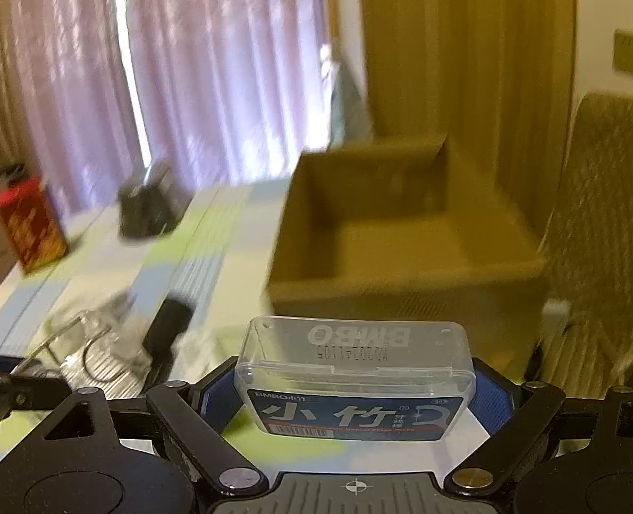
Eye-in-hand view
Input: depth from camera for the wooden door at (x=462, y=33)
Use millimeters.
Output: 672 millimeters.
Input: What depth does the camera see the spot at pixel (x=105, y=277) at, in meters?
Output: 0.574 meters.
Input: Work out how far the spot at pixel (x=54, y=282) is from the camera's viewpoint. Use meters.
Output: 0.584 meters.
